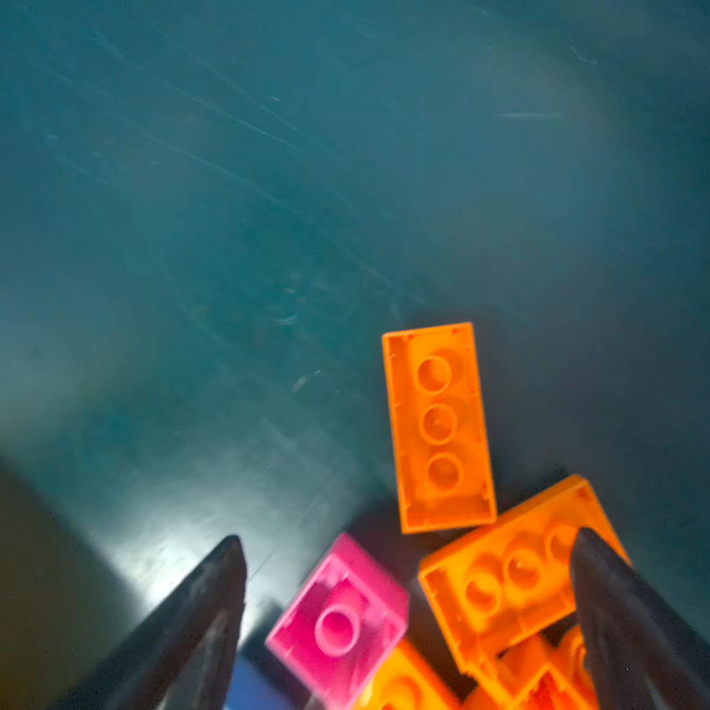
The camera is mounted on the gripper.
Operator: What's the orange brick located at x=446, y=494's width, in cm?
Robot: Roughly 3.1 cm.
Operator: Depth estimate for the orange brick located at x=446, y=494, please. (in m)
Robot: Maybe 0.131 m.
